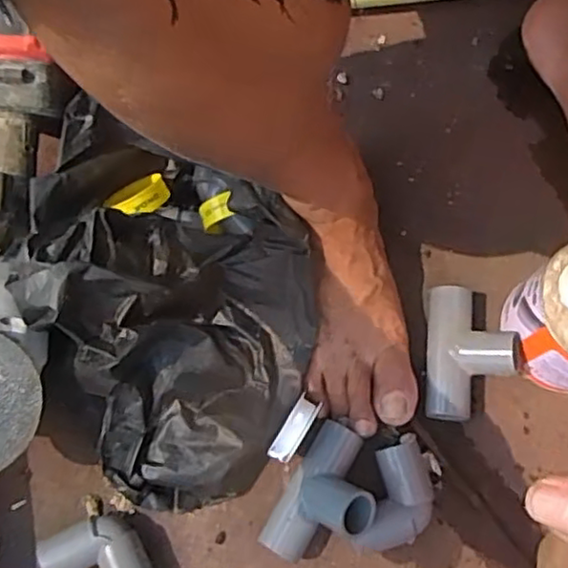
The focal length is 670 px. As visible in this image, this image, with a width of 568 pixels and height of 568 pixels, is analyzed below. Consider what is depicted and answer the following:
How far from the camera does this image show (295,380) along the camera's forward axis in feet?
1.681

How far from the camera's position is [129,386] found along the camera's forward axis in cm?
47.9

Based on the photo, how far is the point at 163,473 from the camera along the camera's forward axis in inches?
19.33

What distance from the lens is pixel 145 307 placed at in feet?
1.536

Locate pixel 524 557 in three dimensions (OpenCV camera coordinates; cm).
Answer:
(17.8, 20.2, 50.3)

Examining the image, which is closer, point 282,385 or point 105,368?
point 105,368

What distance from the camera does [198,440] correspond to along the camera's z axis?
0.495 m

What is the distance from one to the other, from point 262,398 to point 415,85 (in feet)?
1.072

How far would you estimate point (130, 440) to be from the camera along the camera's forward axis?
492 millimetres

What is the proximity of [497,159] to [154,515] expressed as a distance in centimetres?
41.9

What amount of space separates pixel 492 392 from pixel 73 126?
0.396m

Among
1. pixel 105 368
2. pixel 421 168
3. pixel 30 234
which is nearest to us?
pixel 105 368

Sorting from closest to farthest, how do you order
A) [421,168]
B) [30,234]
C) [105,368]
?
1. [105,368]
2. [30,234]
3. [421,168]

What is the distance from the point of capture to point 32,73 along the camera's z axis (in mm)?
512

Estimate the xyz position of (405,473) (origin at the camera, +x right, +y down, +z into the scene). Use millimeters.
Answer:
(90, 140, 501)

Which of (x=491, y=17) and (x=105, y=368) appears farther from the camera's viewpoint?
(x=491, y=17)

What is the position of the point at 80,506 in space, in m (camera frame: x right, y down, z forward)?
(-0.156, 0.170, 0.511)

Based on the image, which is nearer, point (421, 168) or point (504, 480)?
point (504, 480)

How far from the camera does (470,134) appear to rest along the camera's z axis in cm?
60.8

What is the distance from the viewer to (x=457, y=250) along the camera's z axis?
57.4cm

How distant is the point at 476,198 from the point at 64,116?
356 mm

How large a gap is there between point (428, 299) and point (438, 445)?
119 mm

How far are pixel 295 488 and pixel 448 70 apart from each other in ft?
1.317
